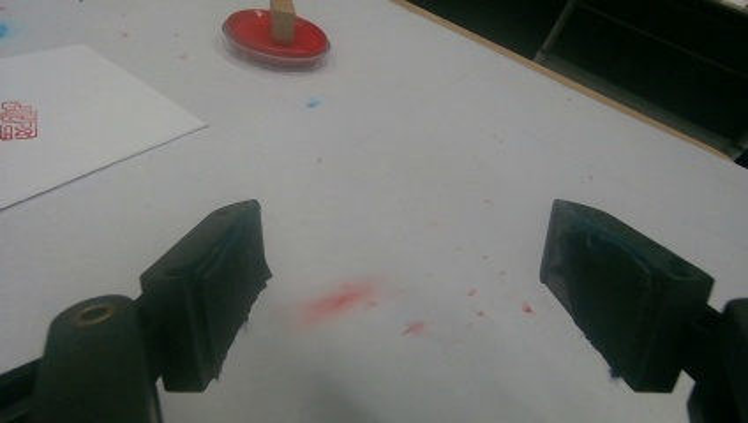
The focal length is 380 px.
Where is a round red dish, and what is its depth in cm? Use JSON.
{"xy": [302, 53], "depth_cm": 27.4}
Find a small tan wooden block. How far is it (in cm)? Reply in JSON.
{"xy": [281, 25], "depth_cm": 27.1}
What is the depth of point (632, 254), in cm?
7.2
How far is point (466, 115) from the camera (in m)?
0.302
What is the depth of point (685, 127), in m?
1.389
